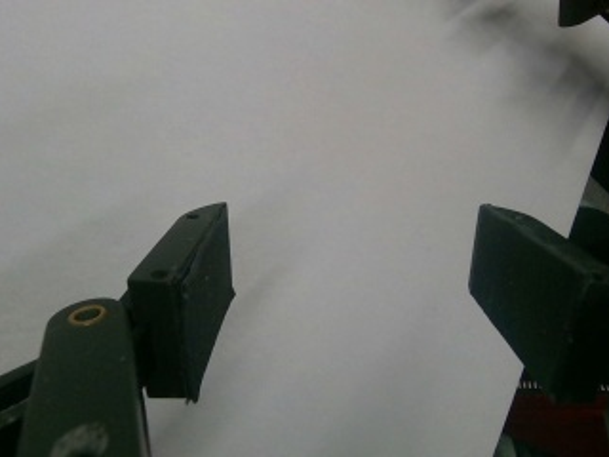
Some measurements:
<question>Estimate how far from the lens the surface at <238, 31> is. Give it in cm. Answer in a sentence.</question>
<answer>The camera is separated from the surface at <238, 31> by 21.9 cm.</answer>
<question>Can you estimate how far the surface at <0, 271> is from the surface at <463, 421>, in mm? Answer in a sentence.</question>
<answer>The distance of the surface at <463, 421> from the surface at <0, 271> is about 177 mm.</answer>
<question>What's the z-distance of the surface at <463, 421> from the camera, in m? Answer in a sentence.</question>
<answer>The distance between the lens and the surface at <463, 421> is 0.168 m.</answer>
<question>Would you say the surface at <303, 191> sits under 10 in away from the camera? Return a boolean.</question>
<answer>true</answer>
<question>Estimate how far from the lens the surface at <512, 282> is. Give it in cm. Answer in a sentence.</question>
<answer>In camera coordinates, the surface at <512, 282> has a depth of 9.1 cm.</answer>
